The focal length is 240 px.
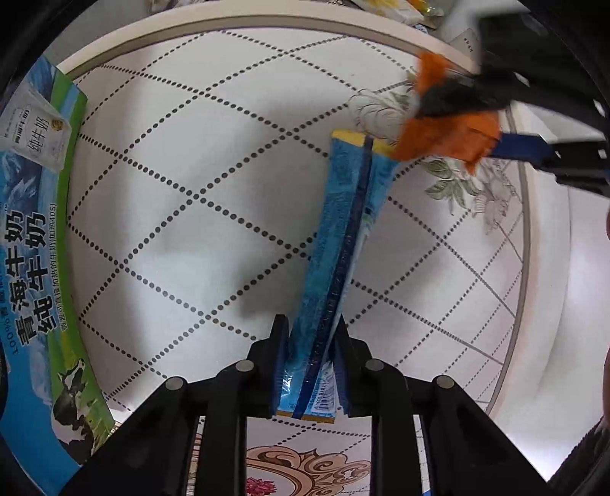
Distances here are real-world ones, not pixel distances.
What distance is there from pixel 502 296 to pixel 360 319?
0.621 feet

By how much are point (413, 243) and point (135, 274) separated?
188 millimetres

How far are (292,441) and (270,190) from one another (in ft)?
0.654

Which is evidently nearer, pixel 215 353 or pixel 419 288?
pixel 215 353

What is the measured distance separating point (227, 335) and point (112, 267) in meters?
0.090

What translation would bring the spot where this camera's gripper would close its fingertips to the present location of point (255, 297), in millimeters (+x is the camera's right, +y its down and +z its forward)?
(-30, -13, 6)

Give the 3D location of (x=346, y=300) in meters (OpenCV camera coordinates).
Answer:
(0.026, 0.026, 0.149)

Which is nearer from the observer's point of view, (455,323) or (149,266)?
(149,266)

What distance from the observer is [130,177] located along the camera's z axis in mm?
109

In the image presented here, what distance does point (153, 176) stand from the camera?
0.113 m

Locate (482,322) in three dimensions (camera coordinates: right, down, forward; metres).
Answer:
(0.185, 0.066, 0.189)

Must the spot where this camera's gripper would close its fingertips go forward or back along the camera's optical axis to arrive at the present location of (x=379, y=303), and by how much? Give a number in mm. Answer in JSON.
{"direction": "forward", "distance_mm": 24}

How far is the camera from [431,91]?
62 mm

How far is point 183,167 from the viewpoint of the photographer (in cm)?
11.7

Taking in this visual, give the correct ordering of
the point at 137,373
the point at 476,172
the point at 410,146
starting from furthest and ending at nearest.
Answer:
the point at 476,172 > the point at 137,373 > the point at 410,146

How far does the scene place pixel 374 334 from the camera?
0.158m

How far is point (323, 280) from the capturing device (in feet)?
0.389

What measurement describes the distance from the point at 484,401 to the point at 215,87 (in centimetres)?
47.4

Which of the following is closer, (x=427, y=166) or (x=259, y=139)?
(x=259, y=139)

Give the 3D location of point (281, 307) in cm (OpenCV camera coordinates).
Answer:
(-1.5, 2.9, 14.0)

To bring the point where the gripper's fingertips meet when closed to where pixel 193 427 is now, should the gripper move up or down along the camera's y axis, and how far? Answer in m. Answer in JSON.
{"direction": "down", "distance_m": 0.023}

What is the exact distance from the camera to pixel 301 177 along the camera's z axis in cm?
13.3

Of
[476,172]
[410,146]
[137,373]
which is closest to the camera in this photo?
[410,146]

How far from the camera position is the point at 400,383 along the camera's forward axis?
0.215ft

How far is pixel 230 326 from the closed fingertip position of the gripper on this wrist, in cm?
4.7

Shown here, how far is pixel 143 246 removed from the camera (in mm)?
117

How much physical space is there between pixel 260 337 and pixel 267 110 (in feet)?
0.468
